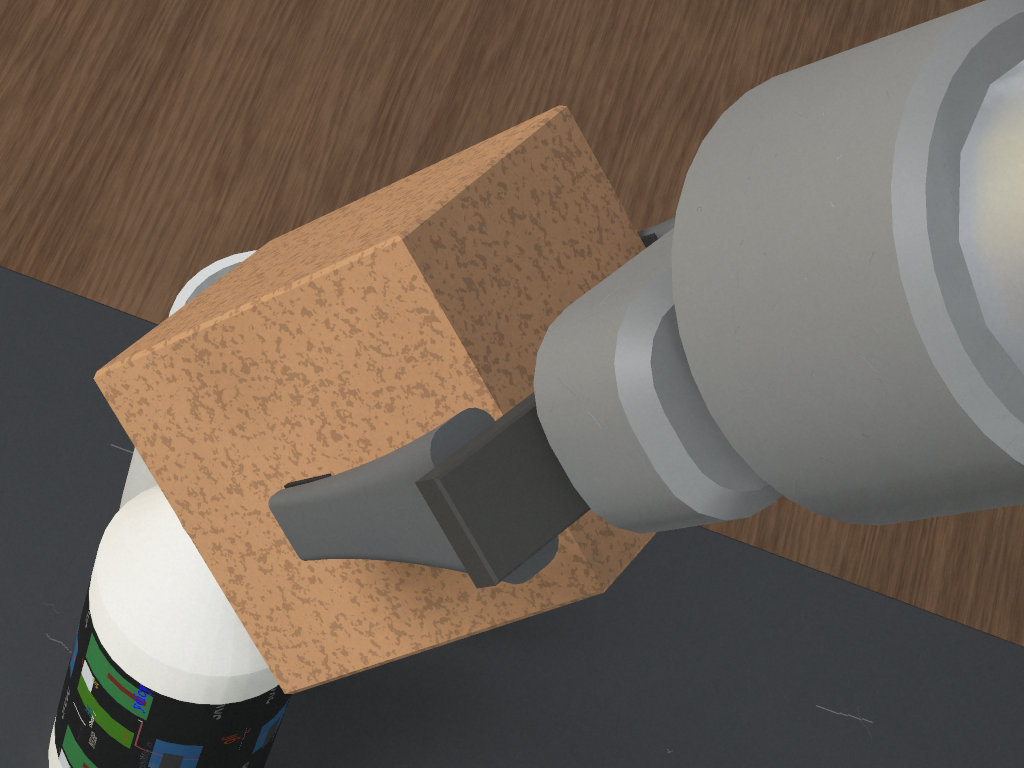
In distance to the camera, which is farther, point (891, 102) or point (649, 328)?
point (649, 328)

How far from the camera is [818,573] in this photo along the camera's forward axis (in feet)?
3.028

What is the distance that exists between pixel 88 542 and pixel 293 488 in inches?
16.27

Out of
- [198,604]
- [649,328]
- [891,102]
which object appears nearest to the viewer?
[891,102]

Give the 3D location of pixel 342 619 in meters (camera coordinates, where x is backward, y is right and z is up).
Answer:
(-0.493, -0.030, -0.041)

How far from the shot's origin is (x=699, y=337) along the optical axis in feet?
1.259

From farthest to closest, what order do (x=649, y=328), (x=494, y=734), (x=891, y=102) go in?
(x=494, y=734)
(x=649, y=328)
(x=891, y=102)

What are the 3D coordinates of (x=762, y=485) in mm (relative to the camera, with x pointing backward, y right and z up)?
(-395, 35, -14)

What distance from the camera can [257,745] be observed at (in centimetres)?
77.1

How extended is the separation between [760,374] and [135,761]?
16.64 inches

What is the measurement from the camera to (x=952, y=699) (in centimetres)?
90.7

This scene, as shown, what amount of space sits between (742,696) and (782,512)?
1.091m

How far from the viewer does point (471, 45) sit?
2159 millimetres

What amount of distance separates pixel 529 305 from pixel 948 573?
60.80 inches

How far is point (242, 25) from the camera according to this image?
6.927 feet

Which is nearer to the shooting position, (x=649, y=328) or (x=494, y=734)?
(x=649, y=328)

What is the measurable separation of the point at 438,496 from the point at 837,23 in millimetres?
1923

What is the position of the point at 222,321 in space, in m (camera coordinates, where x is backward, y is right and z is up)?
(-0.475, -0.049, 0.011)

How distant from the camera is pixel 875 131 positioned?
1.173 ft

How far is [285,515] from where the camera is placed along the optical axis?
459 millimetres

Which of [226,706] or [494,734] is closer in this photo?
[226,706]

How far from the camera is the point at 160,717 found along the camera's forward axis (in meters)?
0.742

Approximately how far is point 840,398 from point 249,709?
403mm
